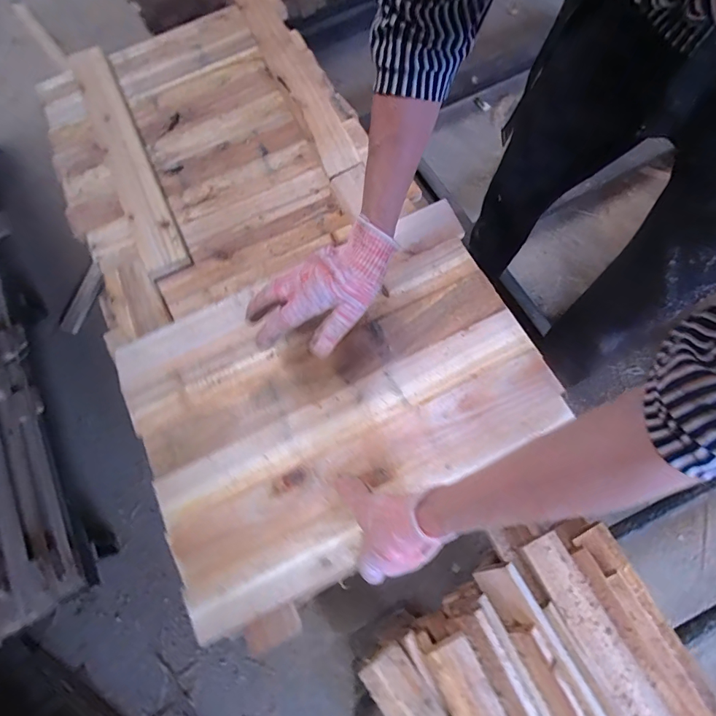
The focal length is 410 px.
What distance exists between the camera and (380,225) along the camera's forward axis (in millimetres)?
418

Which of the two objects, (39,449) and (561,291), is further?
(561,291)

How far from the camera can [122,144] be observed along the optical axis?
0.69m

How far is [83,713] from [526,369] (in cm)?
108.3

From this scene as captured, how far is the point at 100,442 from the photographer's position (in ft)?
3.33

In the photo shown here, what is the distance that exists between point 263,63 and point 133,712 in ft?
4.27

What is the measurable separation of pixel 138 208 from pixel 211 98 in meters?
0.26

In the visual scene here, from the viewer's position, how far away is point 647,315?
0.55 metres

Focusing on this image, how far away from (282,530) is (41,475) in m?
0.72

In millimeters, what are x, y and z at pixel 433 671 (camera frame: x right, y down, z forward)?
(103, 428, 555)

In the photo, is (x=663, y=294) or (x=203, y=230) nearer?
(x=663, y=294)

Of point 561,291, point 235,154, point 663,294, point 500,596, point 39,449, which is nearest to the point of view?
point 663,294

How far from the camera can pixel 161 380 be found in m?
0.52

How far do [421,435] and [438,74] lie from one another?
36.8 cm

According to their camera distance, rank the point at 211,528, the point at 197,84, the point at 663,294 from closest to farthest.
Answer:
the point at 211,528, the point at 663,294, the point at 197,84

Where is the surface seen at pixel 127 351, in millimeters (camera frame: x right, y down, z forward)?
(-305, -9, 538)

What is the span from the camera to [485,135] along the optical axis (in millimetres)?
1265

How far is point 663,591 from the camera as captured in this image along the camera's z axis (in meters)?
0.87

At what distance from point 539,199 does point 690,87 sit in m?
0.26

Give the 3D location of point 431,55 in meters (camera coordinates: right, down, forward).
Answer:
(0.065, -0.269, 0.361)

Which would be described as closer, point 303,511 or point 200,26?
point 303,511

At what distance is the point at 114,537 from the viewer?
931 millimetres

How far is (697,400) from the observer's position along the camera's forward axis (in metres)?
0.21
